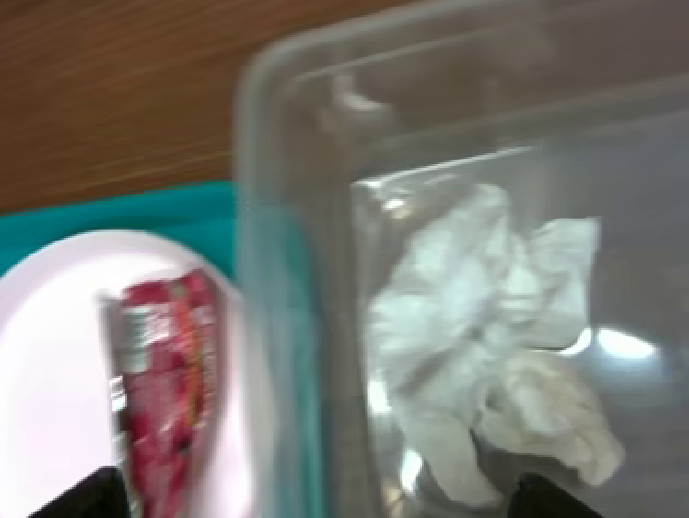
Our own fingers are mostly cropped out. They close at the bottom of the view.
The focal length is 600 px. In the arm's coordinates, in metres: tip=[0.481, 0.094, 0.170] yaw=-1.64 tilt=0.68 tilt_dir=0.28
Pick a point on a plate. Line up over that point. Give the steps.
Plate: at (19, 439)
Where the gripper would land: (420, 443)
Gap right in the picture ~ -0.206 m
Gap up in the picture ~ -0.003 m
Picture right, in the arm's axes = (cos(yaw), sin(yaw)) = (cos(-1.64), sin(-1.64)) = (-0.069, -0.998)
Picture up, in the arm's axes = (-sin(yaw), cos(yaw)) = (0.998, -0.069)
Move = gap right * picture right + gap up * picture up = -0.206 * (-0.069, -0.998) + (-0.003) * (0.998, -0.069) = (0.011, 0.206) m
New position = tip + move = (0.481, 0.094) + (0.011, 0.206) = (0.492, 0.300) m
Distance to move = sqrt(0.011**2 + 0.206**2) = 0.206 m
Lined up before the move (within 0.02 m)? 0.206 >= 0.02, so no
